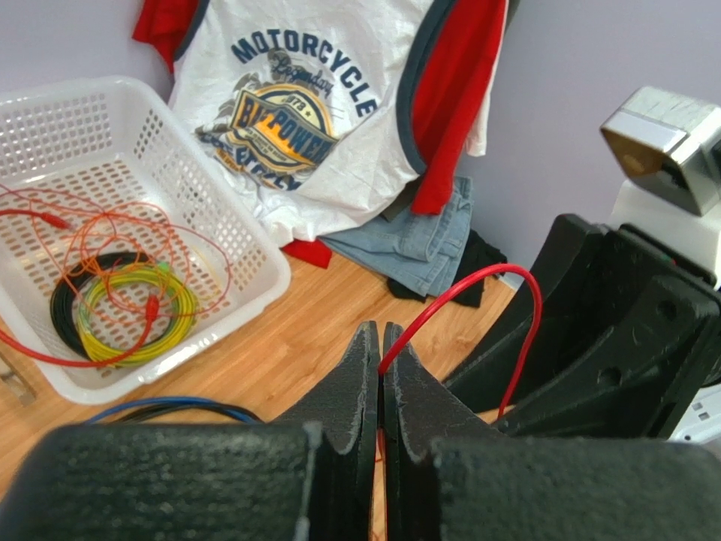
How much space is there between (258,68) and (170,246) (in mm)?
266

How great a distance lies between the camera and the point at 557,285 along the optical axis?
8.43 inches

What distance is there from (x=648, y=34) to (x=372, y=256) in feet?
1.48

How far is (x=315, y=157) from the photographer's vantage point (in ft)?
2.16

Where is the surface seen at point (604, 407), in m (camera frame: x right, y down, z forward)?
(0.094, 0.053, 0.181)

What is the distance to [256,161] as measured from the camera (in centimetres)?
67.0

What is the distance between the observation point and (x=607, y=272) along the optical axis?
0.682ft

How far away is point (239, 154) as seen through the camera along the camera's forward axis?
66.9cm

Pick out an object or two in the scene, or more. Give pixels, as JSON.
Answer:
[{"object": "red cable", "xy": [482, 274]}]

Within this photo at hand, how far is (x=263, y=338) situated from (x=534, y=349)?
0.45 m

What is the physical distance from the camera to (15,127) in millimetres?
563

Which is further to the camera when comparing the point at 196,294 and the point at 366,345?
the point at 196,294

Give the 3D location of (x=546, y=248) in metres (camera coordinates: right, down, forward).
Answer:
(0.088, -0.010, 0.225)

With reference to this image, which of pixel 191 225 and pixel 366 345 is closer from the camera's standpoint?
pixel 366 345

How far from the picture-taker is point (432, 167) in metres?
0.67

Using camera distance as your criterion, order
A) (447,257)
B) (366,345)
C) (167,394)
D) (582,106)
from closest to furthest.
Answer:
(366,345)
(167,394)
(582,106)
(447,257)

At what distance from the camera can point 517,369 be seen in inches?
9.11

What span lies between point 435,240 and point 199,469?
2.385 ft
